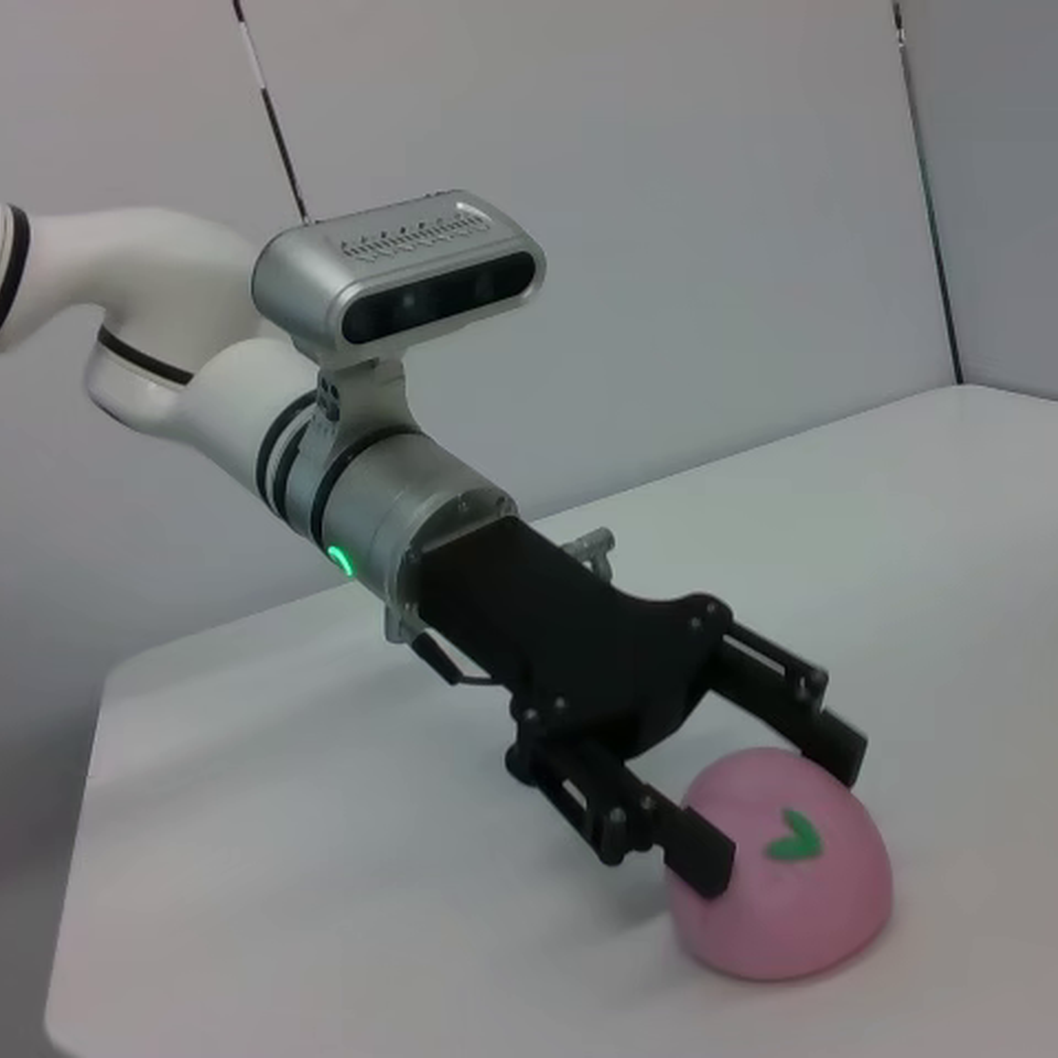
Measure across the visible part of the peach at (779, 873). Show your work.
Physical span: about 6.9 cm
Edges: (779, 750), (779, 981)
Apparent span = 981 - 750 = 231 px
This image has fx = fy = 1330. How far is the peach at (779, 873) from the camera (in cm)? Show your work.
Depth = focal length * physical span / apparent span = 1330 * 6.9 / 231 = 39.7 cm
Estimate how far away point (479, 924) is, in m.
0.441
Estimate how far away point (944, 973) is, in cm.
36.3
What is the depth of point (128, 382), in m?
0.512
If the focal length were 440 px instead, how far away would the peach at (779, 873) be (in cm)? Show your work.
Depth = focal length * physical span / apparent span = 440 * 6.9 / 231 = 13.1 cm
